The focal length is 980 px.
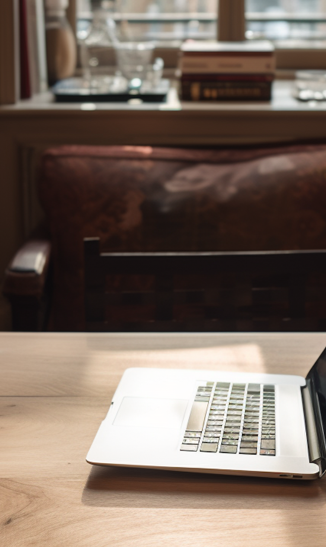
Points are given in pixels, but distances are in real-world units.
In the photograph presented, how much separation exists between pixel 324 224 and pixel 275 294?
2.49ft

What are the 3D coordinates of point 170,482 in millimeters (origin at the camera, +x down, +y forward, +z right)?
(228, 1069, 8)

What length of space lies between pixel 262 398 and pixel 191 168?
1368 mm

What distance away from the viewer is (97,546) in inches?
36.6

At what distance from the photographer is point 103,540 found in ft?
3.09

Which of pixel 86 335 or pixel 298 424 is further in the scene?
pixel 86 335

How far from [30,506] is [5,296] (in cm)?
121

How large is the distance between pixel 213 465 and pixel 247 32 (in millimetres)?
2343

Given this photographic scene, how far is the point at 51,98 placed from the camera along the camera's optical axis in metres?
2.86

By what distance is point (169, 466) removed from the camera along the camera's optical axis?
1075 millimetres

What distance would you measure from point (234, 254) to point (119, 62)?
53.1 inches

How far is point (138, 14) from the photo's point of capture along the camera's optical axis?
3174mm

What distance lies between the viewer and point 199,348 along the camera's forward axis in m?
1.50

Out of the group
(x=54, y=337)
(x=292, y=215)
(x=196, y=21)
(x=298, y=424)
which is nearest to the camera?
(x=298, y=424)

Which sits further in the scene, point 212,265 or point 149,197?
point 149,197

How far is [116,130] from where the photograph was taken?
2.72m

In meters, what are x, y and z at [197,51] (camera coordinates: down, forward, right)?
(-0.63, 2.79, 0.10)

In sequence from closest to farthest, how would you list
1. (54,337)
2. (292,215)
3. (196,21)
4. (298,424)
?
(298,424)
(54,337)
(292,215)
(196,21)

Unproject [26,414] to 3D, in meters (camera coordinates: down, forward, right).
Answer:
(0.18, 1.26, -0.17)

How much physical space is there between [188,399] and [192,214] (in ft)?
4.16

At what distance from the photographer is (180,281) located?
2.76 metres

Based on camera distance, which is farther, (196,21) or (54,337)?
(196,21)

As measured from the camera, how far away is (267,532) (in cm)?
96
